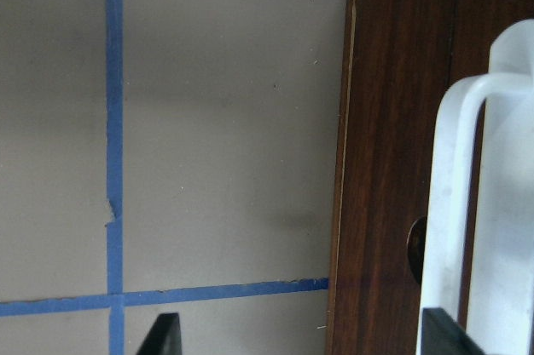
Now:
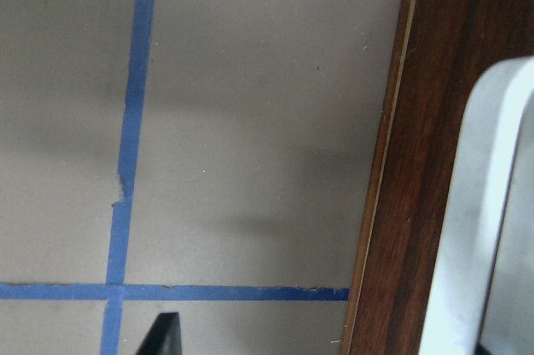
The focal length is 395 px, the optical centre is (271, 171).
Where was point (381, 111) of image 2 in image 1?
[338, 115]
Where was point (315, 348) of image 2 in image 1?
[304, 335]
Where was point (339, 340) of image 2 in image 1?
[324, 325]
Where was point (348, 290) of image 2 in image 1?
[327, 279]
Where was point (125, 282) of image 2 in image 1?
[124, 290]
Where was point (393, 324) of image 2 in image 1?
[363, 305]
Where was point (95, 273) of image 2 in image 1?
[97, 285]
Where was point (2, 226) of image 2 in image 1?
[14, 253]
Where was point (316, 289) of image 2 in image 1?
[298, 281]
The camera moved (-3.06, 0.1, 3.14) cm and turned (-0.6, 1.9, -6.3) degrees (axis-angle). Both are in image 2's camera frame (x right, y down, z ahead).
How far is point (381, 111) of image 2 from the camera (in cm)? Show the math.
Same point in image 1: (338, 115)
Lens distortion: small
Corrected for the turn = (338, 115) rotated by (0.6, -1.9, 6.3) degrees = (331, 118)
Parallax in x = 331 - 381 = -50 px
Pixels from centre = 331 - 271 = 60 px
Depth = (focal length * move right - pixels from centre * move ahead) / parallax = (395 * (-3.06) - 60 * 3.14) / (-50) = (-1208.7 - 188.4) / (-50) = -1397.1 / (-50) = 27.9 cm
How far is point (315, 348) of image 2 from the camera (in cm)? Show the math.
Same point in image 1: (304, 335)
Lens distortion: small
Corrected for the turn = (304, 335) rotated by (0.6, -1.9, 6.3) degrees = (273, 332)
Parallax in x = 273 - 315 = -42 px
Pixels from centre = 273 - 271 = 2 px
Depth = (focal length * move right - pixels from centre * move ahead) / parallax = (395 * (-3.06) - 2 * 3.14) / (-42) = (-1208.7 - 6.28) / (-42) = -1214.98 / (-42) = 28.9 cm
